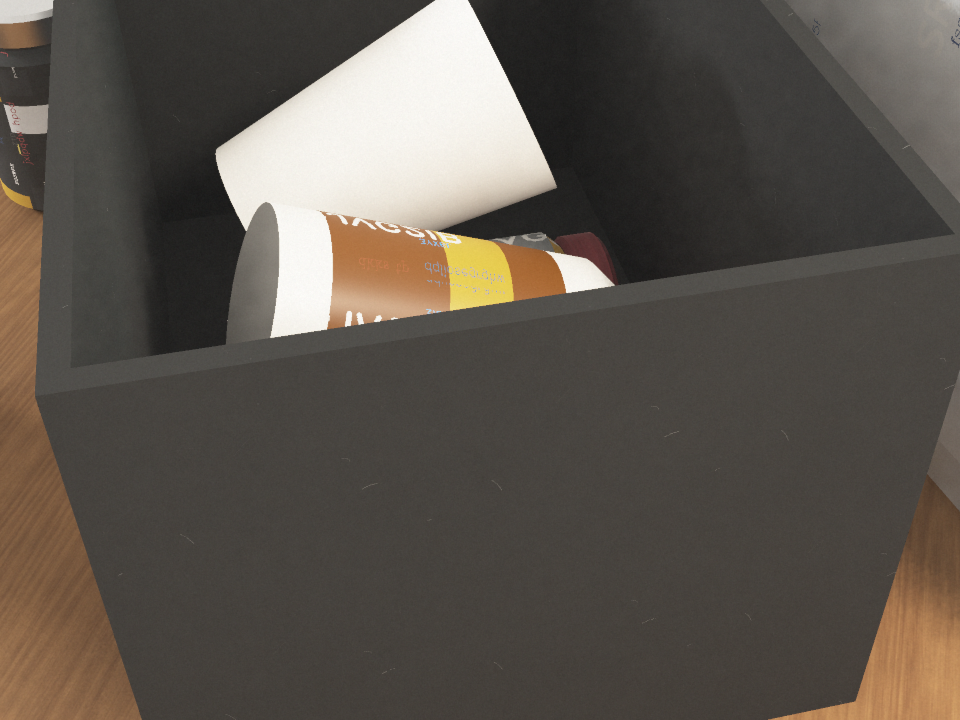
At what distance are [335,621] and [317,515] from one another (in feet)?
0.13

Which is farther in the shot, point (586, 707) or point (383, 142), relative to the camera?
point (383, 142)

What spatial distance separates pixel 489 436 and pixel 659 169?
8.73 inches

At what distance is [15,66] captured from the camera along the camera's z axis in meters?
0.53

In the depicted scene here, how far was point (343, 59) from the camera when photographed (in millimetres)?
541

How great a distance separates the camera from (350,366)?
260 mm

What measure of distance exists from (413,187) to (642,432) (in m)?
0.15

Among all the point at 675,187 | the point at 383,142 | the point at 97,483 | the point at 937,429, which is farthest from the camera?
the point at 675,187

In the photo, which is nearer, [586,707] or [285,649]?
[285,649]

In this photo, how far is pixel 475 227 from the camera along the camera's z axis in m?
0.57

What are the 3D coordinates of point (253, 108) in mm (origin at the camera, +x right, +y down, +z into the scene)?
(-95, -105, 547)

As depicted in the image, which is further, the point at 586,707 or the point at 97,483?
the point at 586,707

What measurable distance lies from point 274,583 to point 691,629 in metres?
0.12

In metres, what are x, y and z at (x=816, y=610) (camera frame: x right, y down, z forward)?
(0.092, 0.068, 0.355)

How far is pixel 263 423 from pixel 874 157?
0.16 m

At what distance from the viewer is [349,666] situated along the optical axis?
32.5 cm

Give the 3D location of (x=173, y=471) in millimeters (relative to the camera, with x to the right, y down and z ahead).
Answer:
(-63, 23, 268)

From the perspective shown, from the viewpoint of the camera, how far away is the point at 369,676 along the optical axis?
33.0 centimetres

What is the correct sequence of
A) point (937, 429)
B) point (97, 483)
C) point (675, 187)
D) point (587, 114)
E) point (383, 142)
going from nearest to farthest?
point (97, 483)
point (937, 429)
point (383, 142)
point (675, 187)
point (587, 114)

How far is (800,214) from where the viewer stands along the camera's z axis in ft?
1.18

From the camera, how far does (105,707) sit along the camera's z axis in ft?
1.29

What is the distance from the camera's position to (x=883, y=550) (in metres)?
0.34

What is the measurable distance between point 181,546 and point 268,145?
169 mm
